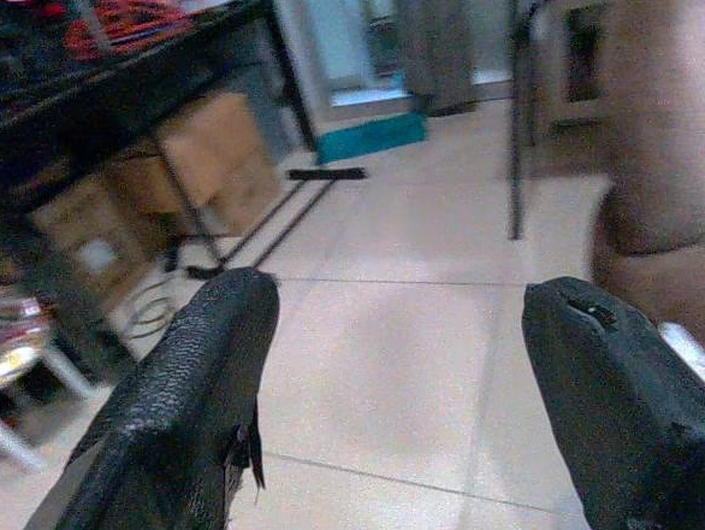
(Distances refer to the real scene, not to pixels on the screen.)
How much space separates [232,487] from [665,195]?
69.4cm

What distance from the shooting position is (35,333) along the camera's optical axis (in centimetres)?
111.0

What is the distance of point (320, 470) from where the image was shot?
97.2 centimetres

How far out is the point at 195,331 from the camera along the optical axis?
70mm

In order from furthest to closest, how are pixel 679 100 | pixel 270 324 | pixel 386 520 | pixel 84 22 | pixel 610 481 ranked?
1. pixel 84 22
2. pixel 386 520
3. pixel 679 100
4. pixel 270 324
5. pixel 610 481

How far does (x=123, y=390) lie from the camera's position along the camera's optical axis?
0.064 meters

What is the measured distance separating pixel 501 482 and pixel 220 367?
3.030ft

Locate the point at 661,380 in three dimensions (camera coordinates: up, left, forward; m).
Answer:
(-0.015, -0.041, 0.063)

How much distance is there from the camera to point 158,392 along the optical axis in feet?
0.201

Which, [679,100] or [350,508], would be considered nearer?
[679,100]

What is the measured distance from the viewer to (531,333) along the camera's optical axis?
0.327ft

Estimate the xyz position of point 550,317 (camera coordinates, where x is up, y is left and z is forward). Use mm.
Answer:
(-10, -36, 88)

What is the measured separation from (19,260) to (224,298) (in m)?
1.229

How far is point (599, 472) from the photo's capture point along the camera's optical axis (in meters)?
0.072

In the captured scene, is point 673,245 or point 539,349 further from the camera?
point 673,245

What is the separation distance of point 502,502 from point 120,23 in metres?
1.336

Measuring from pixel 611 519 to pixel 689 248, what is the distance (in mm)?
739

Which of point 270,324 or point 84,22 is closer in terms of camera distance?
point 270,324

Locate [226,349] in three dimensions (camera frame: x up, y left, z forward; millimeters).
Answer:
(-12, 18, 72)

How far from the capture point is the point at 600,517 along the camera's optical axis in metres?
0.072

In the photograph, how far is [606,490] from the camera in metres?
0.070

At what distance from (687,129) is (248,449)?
2.296 feet

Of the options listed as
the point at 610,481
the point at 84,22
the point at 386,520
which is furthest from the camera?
the point at 84,22
